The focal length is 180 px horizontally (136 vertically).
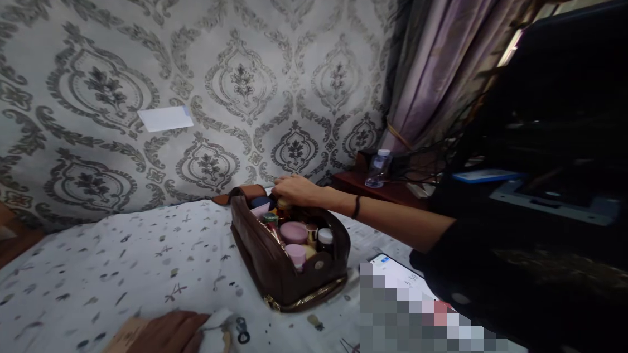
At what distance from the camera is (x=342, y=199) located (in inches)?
12.13

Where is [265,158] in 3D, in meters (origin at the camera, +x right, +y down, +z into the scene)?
(-0.186, -0.092, 0.658)

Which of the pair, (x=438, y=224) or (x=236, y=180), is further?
(x=236, y=180)

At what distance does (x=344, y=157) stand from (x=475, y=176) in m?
0.459

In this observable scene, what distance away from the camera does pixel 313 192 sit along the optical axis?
0.333 metres

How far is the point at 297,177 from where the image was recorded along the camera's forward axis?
397mm

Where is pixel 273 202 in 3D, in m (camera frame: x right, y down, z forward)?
(-0.103, 0.089, 0.443)

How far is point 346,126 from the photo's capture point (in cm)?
81.3

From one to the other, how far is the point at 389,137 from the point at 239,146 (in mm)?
713

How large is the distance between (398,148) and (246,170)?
731 millimetres

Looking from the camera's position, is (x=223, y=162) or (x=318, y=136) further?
(x=318, y=136)

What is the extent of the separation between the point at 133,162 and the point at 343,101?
0.797 m

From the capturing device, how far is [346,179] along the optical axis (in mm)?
837

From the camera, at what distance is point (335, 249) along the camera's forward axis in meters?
0.317

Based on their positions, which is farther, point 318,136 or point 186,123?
point 318,136

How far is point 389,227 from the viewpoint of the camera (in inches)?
10.39

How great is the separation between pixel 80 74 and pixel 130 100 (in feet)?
0.333

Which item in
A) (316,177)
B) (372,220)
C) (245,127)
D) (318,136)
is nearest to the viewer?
(372,220)

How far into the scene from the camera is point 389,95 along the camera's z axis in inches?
34.44

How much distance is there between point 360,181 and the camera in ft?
2.555

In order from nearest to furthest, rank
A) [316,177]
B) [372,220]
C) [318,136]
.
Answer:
[372,220]
[318,136]
[316,177]

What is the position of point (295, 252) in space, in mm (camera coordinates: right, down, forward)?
(-30, 152, 273)

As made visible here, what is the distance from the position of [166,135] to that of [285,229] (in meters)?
0.488
